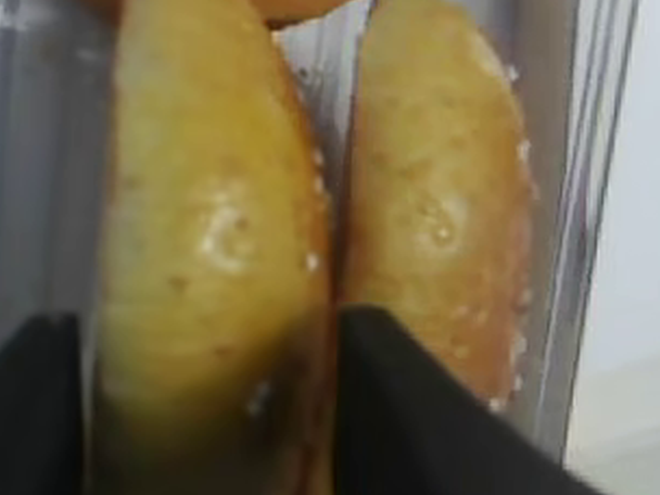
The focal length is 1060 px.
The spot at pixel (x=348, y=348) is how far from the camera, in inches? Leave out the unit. 4
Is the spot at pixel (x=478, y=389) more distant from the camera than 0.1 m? yes
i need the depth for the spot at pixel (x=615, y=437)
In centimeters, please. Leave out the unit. 27
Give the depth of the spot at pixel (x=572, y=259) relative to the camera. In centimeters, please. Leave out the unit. 25
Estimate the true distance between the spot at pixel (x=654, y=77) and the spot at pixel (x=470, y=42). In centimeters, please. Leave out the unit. 11
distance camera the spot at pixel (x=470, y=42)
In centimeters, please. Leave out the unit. 16
